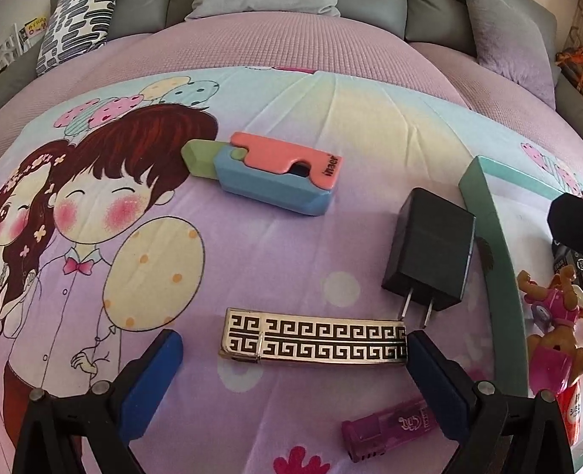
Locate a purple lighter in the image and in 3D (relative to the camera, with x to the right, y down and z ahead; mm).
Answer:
(390, 431), at (41, 79, 80)

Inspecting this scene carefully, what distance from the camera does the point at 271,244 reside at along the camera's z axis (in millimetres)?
134

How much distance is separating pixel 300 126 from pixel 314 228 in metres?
0.092

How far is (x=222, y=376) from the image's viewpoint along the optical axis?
99 millimetres

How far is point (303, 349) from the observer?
99 millimetres

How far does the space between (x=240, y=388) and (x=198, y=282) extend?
55mm

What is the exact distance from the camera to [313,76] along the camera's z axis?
247 millimetres

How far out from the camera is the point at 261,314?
0.105m

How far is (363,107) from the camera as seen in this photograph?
20.9 centimetres

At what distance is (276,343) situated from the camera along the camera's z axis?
0.099 m

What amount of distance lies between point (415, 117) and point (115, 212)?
0.260 m

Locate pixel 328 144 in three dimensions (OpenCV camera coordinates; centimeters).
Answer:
(2.6, -6.6, 17.6)

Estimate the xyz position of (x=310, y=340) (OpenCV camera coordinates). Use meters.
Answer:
(0.008, 0.042, 0.101)

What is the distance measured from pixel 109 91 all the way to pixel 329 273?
0.353 metres

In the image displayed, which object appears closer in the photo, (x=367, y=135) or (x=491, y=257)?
(x=491, y=257)

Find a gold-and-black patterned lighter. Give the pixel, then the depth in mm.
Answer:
(313, 341), 101 mm

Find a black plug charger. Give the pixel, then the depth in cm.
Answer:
(431, 247), 11.2 cm

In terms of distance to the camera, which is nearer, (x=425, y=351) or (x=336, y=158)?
(x=425, y=351)

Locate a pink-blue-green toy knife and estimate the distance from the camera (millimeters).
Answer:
[266,171], 137 millimeters

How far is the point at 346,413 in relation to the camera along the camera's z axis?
0.303ft

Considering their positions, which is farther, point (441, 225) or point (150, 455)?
point (441, 225)
